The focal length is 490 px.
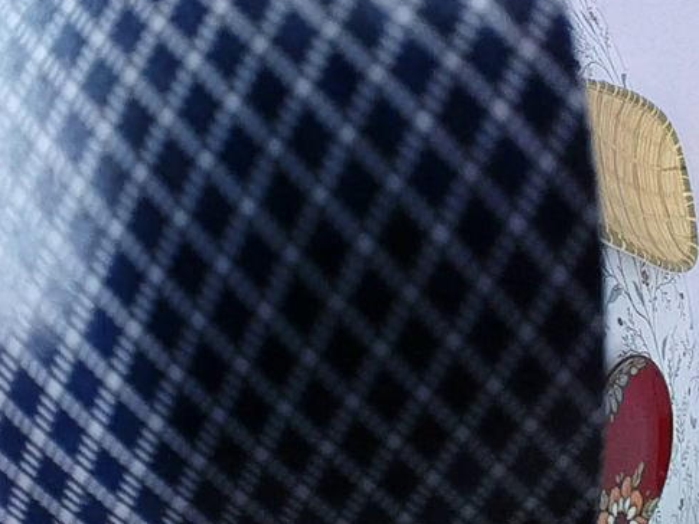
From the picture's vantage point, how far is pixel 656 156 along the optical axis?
0.417 metres

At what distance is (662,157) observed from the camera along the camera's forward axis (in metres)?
0.419

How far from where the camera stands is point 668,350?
403 mm

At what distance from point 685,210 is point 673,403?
0.632 feet

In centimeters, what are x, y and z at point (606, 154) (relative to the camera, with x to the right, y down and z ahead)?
(21.4, -8.7, 36.3)

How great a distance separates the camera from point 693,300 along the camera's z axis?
442 mm

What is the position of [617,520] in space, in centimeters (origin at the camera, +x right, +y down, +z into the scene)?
(21.3, 20.9, 31.6)

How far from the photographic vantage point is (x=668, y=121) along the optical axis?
16.19 inches

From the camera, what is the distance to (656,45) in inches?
16.42

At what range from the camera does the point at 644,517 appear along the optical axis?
12.87 inches

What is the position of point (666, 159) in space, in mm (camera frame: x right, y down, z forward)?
(322, -101, 419)

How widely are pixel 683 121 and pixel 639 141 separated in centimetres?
7.6

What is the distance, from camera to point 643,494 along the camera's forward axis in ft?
1.104

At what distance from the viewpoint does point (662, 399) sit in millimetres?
352
